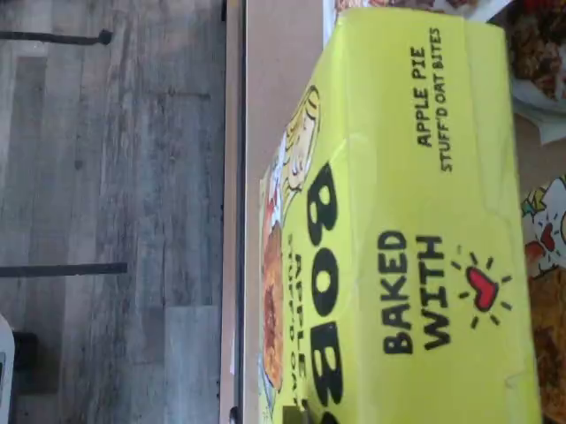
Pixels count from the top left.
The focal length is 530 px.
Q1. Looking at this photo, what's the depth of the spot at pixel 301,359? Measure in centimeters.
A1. 16.5 centimeters

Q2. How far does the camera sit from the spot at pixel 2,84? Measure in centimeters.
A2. 103.4 centimeters

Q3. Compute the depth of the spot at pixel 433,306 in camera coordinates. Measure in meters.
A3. 0.126 meters

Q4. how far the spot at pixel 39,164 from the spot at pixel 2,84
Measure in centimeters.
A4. 18.3 centimeters

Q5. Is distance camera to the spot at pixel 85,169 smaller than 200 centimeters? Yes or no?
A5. yes

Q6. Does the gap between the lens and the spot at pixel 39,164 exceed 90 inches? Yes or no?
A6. no

